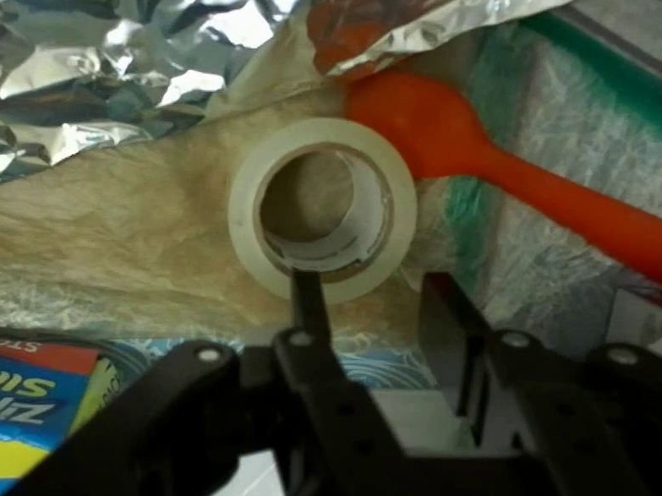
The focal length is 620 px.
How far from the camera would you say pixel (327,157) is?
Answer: 23.4 cm.
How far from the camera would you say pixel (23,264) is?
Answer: 22.6 cm.
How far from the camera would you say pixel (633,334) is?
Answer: 24.6 cm.
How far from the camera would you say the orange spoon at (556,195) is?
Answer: 24.9 cm.
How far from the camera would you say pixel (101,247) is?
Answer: 22.8 cm.
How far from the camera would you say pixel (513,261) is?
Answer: 25.6 cm.
